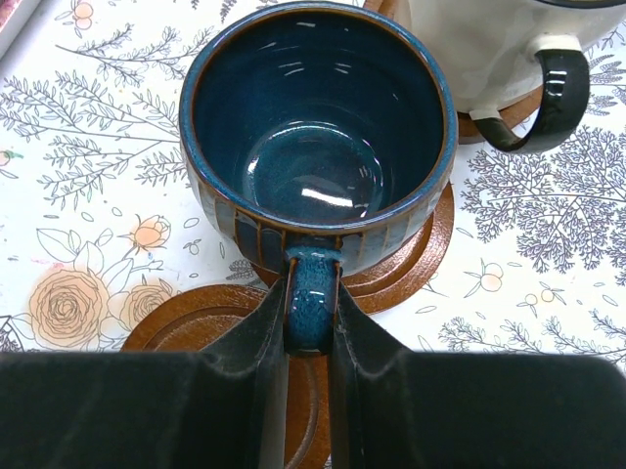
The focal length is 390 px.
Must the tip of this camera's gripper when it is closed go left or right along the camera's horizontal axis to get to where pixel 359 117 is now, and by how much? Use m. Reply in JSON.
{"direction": "right", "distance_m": 0.019}

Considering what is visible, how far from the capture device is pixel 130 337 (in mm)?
182

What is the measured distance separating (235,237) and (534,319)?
165 millimetres

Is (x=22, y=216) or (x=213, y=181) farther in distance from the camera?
(x=22, y=216)

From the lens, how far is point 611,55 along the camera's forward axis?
0.215 m

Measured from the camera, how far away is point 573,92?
123mm

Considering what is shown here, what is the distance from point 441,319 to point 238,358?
14.5 centimetres

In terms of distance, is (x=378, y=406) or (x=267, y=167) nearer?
(x=378, y=406)

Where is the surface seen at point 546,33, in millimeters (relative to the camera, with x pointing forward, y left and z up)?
(124, -76, 67)

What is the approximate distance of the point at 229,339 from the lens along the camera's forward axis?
0.287 ft

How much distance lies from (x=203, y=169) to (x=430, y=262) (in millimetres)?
126

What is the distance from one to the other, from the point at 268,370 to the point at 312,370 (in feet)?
0.400

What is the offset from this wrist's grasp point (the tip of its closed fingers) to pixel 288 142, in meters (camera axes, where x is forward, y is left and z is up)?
(0.006, 0.009, 0.058)

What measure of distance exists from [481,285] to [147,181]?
0.183 m

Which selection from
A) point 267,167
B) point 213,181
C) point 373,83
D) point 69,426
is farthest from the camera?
point 267,167

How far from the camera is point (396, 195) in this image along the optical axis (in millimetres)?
139

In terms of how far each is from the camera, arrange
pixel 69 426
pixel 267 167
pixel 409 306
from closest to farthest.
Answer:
pixel 69 426 < pixel 267 167 < pixel 409 306

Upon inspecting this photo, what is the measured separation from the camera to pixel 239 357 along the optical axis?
7.6 cm

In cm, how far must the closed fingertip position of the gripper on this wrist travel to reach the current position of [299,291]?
4.4

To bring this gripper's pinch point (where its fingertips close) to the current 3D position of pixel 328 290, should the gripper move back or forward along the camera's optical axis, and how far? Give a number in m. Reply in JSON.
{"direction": "back", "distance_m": 0.043}

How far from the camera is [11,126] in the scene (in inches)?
8.05

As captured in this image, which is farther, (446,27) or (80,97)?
(80,97)

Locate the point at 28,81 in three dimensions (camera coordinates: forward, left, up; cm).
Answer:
(20.8, 15.6, 8.6)

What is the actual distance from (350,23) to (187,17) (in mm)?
140

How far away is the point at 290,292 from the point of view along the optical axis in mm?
108

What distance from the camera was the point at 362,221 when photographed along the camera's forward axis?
98mm

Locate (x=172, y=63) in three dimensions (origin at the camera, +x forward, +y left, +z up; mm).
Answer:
(210, 78, 97)
